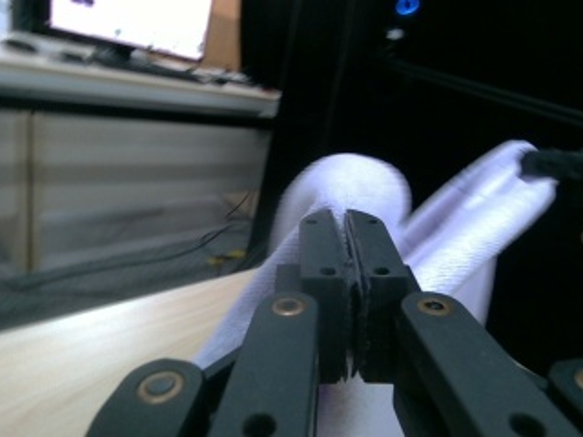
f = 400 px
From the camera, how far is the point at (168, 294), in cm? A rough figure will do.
53
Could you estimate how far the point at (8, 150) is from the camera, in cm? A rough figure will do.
124
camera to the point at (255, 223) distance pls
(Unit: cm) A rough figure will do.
155
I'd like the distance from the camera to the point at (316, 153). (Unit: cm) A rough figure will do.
143
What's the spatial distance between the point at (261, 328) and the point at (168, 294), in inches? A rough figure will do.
20
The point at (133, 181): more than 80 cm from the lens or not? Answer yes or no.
yes
